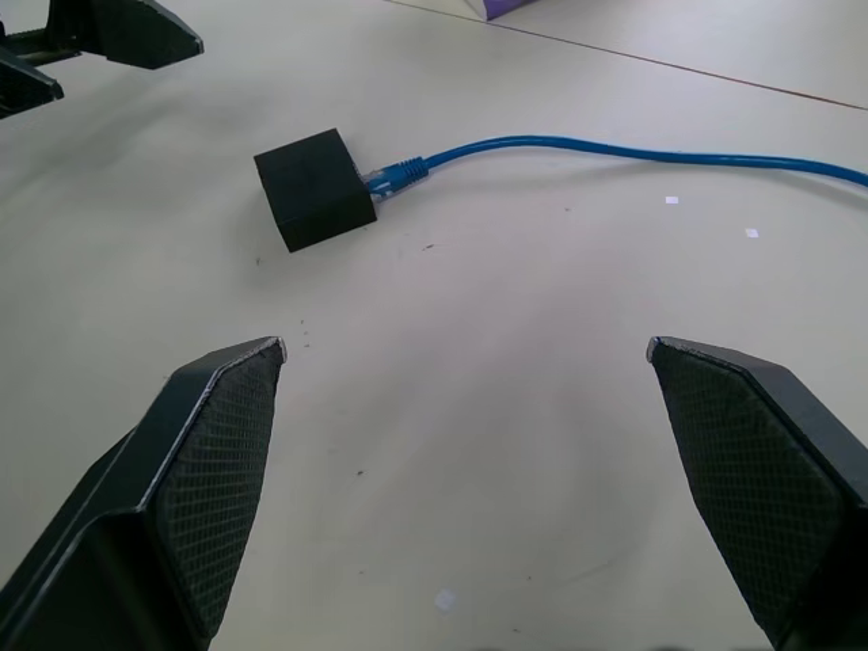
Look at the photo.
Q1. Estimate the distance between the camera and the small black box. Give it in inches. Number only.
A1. 9.4

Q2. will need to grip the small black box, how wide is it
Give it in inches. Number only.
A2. 1.6

